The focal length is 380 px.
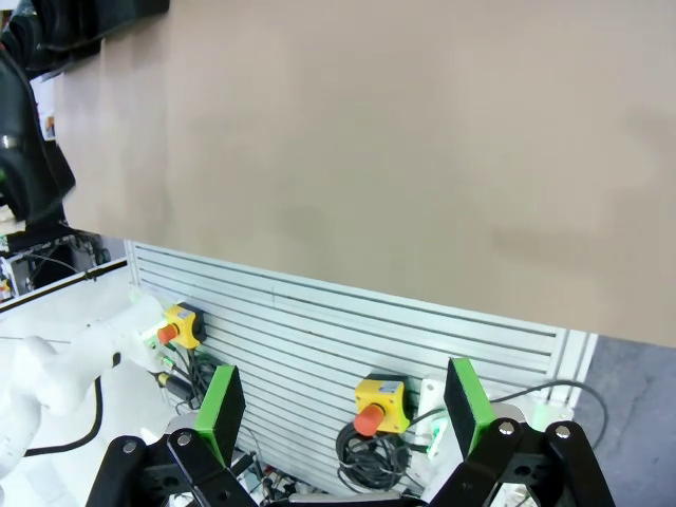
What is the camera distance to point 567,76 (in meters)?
0.251

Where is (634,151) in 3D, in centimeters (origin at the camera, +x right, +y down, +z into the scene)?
(24.6, -9.2, 24.0)

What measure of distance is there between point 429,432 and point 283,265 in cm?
36.3

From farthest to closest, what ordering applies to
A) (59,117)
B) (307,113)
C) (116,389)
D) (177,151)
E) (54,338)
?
1. (116,389)
2. (54,338)
3. (59,117)
4. (177,151)
5. (307,113)

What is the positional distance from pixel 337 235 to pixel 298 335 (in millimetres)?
328

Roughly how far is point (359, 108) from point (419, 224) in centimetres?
12.9

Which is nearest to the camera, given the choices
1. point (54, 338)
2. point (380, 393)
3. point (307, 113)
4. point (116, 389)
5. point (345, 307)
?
point (307, 113)

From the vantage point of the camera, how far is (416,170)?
0.348m

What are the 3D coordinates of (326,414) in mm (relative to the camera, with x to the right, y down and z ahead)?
(-20, 302, 719)

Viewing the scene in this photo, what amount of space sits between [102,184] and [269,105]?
1.518ft

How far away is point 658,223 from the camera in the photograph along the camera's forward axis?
0.244 metres

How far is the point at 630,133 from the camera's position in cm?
23.8

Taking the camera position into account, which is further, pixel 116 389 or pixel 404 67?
pixel 116 389

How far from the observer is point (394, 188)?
0.366 meters

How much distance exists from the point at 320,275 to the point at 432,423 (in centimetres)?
31.3

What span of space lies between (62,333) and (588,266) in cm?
125.4

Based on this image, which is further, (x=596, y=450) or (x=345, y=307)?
(x=596, y=450)

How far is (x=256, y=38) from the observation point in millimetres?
388

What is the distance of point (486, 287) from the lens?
347mm

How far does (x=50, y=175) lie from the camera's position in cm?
36.8

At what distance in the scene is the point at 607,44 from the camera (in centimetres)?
22.2

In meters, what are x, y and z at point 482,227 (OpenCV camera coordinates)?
(0.132, -0.031, 0.332)

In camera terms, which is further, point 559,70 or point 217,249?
point 217,249
